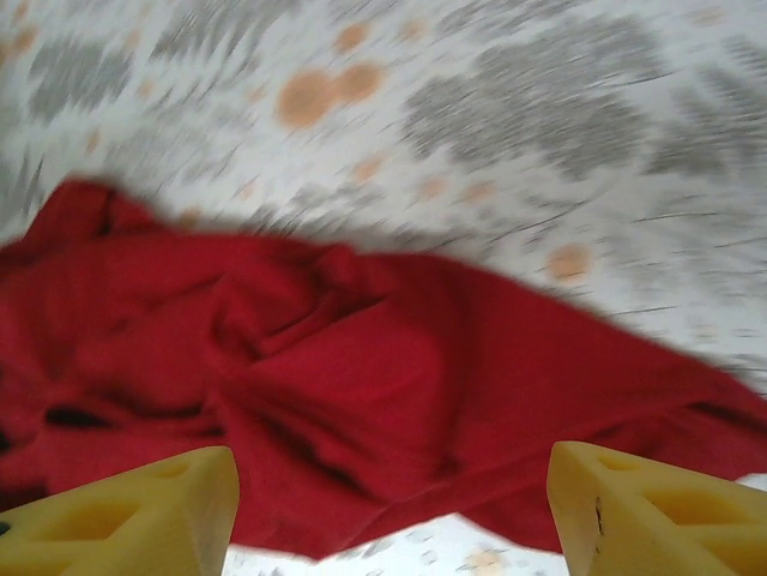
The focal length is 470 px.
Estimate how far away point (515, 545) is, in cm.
23.0
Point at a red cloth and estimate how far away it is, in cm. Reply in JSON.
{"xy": [385, 393], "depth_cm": 22.3}
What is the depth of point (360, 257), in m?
0.257
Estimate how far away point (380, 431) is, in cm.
22.5
